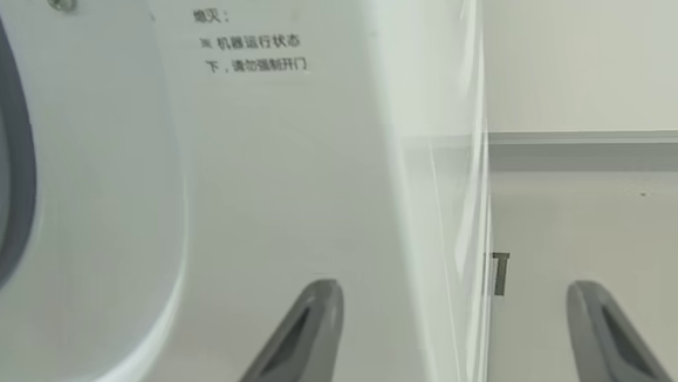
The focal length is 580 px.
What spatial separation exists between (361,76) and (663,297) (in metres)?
0.592

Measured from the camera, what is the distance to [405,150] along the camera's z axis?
0.599 feet

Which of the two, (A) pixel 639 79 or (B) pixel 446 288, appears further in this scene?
(A) pixel 639 79

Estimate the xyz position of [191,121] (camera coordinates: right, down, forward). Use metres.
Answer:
(-0.043, -0.020, 0.184)

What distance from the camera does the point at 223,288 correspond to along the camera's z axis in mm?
219

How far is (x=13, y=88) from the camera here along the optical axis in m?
0.217

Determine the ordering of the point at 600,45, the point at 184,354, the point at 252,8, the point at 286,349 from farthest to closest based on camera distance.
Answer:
the point at 600,45
the point at 184,354
the point at 252,8
the point at 286,349

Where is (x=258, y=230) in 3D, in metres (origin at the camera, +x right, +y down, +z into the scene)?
(-0.027, 0.013, 0.201)

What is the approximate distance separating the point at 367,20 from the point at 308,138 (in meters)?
0.038

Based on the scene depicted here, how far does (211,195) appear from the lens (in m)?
0.197

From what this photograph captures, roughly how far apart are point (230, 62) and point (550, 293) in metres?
0.578

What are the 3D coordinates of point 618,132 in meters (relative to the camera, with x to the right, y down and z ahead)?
(0.392, -0.086, 0.784)

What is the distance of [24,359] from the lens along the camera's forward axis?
0.306 metres

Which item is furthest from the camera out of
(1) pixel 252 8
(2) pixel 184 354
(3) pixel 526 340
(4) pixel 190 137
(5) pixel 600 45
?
(5) pixel 600 45

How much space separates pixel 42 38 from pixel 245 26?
76 mm

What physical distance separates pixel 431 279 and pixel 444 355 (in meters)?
0.048

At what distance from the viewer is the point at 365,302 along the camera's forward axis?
21.0 cm

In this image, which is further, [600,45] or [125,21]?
[600,45]

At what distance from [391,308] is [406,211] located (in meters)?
0.042

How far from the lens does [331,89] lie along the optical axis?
170 mm

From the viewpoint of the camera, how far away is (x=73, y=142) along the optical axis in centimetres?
22.1

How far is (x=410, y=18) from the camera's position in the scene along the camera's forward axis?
193 mm

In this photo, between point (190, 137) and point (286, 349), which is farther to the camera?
point (190, 137)
